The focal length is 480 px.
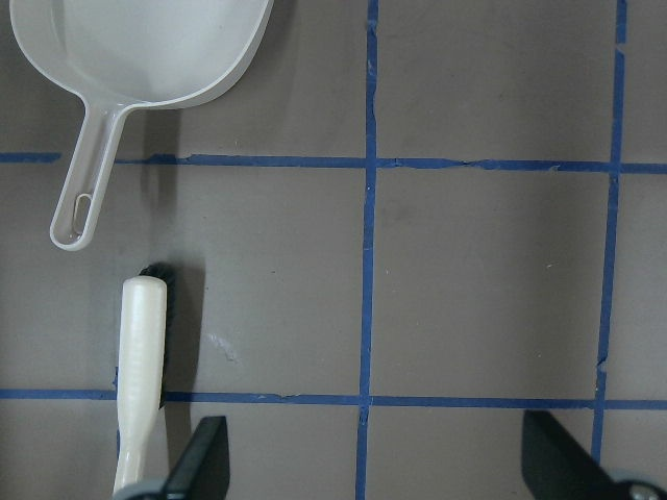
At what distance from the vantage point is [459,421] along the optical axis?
0.479 meters

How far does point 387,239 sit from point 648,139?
26.4 cm

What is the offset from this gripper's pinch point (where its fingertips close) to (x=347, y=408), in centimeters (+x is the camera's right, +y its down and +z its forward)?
(0.0, 9.8, 31.8)

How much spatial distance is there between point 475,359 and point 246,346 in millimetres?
225

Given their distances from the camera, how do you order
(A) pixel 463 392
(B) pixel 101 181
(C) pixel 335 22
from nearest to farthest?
1. (B) pixel 101 181
2. (C) pixel 335 22
3. (A) pixel 463 392

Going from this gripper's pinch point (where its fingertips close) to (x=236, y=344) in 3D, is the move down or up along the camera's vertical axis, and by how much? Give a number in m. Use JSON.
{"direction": "down", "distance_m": 0.033}

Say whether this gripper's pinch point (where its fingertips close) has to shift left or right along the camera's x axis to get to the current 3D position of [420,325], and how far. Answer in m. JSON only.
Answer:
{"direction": "right", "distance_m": 0.071}

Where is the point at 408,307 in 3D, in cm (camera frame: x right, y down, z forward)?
(7.1, 5.5, 46.9)

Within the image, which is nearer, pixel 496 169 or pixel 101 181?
pixel 101 181

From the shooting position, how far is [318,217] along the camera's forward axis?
1.516 feet

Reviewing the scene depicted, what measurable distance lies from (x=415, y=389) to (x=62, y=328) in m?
0.351

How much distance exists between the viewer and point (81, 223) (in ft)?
1.300

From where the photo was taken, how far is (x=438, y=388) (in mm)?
476

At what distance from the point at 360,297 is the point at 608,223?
0.812 feet

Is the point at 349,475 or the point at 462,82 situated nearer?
the point at 462,82

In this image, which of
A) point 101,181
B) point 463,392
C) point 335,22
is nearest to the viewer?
point 101,181

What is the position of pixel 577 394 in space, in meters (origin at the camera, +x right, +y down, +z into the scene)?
(0.240, 0.141, 0.476)

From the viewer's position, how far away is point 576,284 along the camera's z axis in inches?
18.38

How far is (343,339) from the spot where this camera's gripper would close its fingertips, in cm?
31.3

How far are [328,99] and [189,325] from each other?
0.255 m

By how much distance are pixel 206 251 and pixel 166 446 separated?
200 millimetres

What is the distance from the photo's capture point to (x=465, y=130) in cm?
45.5

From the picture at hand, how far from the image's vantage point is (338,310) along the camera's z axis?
1.541 ft

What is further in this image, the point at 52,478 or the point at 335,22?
the point at 52,478

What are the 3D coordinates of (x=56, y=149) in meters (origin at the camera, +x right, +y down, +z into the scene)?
(-0.264, -0.097, 0.458)

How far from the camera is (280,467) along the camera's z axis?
483 mm

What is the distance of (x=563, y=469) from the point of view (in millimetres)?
119
